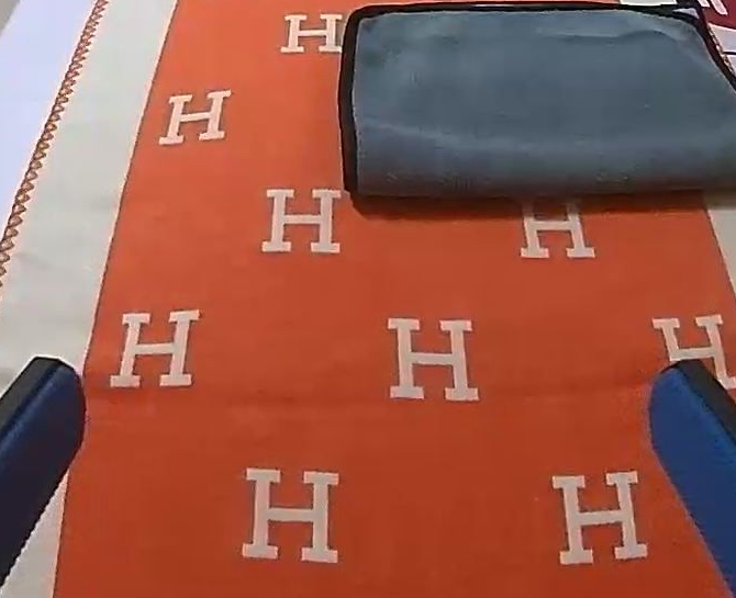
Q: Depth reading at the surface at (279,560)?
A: 30.8 centimeters
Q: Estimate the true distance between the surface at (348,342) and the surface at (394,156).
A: 11.2 centimeters
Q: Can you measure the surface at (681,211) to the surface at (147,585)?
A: 37.4 centimeters
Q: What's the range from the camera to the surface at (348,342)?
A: 36.3 centimeters
